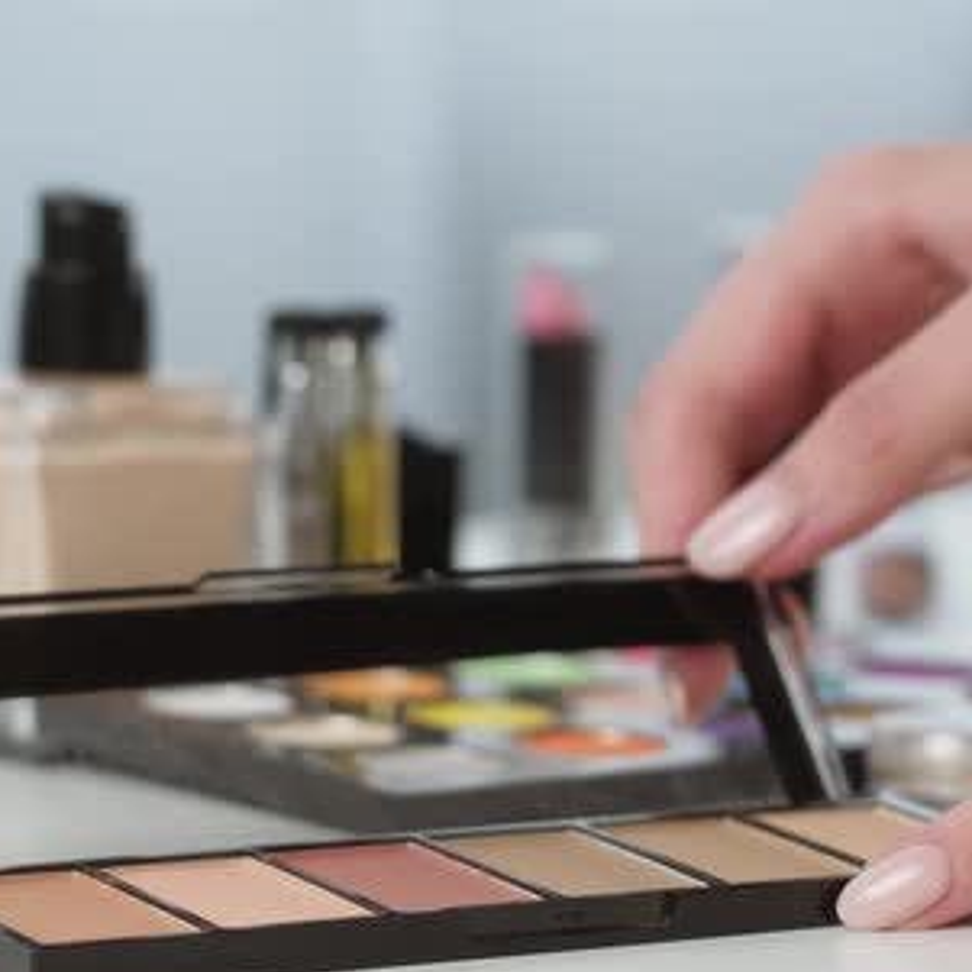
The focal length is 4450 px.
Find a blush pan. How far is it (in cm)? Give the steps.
Pixel: (405, 876)
Opposite edges: (276, 857), (534, 896)
Span in the image = sqrt((534 - 276)^2 + (896 - 857)^2) = 261 px
Physical span ≈ 3.2 cm
Depth = focal length * physical span / span in the image = 4450 * 3.2 / 261 = 54.6 cm
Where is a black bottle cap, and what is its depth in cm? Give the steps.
Pixel: (85, 292)
Opposite edges: (82, 195), (85, 372)
Span in the image = sqrt((85 - 82)^2 + (372 - 195)^2) = 177 px
Physical span ≈ 2.9 cm
Depth = focal length * physical span / span in the image = 4450 * 2.9 / 177 = 72.9 cm
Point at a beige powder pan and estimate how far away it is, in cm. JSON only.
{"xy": [59, 909], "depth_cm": 52.9}
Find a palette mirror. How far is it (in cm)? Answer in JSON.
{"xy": [311, 757], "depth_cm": 61.5}
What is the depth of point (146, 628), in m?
0.579
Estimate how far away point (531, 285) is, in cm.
89.0
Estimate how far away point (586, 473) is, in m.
0.880
